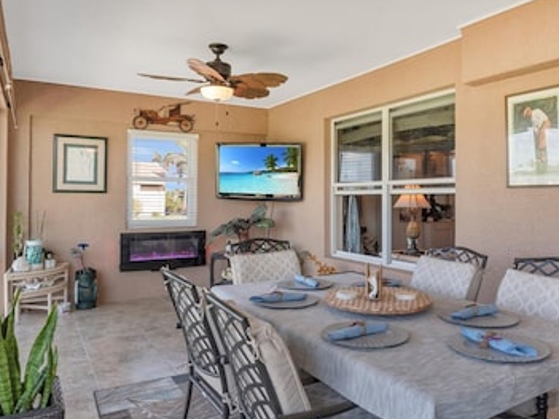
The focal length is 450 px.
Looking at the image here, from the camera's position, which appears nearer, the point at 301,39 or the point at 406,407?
the point at 406,407

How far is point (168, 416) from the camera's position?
283cm

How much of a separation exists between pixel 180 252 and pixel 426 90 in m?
3.75

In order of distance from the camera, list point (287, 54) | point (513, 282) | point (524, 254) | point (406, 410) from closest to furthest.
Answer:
1. point (406, 410)
2. point (513, 282)
3. point (524, 254)
4. point (287, 54)

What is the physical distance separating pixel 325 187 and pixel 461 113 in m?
2.12

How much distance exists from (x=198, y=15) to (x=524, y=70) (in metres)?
2.32

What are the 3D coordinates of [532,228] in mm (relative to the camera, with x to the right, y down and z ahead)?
(1777, 130, 3059)

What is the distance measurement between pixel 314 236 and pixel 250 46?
2.57 metres

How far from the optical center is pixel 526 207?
10.2 feet

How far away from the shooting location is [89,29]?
3.53 m

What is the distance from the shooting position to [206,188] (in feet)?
20.6

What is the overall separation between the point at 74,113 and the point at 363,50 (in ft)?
11.7

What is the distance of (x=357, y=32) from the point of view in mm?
3489

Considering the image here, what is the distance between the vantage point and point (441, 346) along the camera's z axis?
1745 mm

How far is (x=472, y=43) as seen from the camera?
326cm

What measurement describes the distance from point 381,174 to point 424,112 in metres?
0.84

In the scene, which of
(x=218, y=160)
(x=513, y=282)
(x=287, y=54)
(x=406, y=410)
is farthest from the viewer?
(x=218, y=160)

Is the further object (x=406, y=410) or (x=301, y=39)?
(x=301, y=39)

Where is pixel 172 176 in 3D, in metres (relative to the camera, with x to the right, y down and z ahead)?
(-1.42, -0.46, 6.09)

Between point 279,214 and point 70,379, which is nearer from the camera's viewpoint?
point 70,379

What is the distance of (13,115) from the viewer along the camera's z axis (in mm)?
4880

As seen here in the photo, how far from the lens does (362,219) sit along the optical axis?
5042mm

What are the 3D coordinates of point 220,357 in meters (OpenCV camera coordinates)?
(-0.25, 0.64, 1.99)
